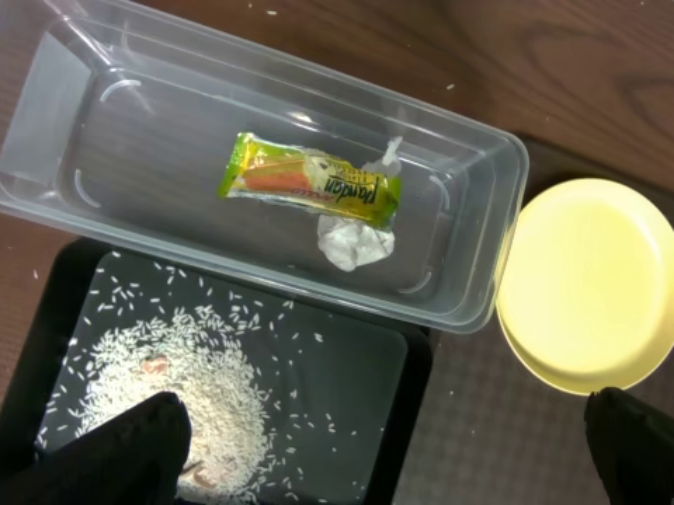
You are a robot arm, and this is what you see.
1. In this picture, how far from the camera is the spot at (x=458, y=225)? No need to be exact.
roughly 37 centimetres
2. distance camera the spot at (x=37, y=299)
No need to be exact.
roughly 36 centimetres
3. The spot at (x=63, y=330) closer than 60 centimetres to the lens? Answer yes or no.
yes
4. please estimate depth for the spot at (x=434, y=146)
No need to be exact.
roughly 36 centimetres
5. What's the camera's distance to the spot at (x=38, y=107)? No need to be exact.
roughly 32 centimetres
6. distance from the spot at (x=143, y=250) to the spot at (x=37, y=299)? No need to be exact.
roughly 12 centimetres
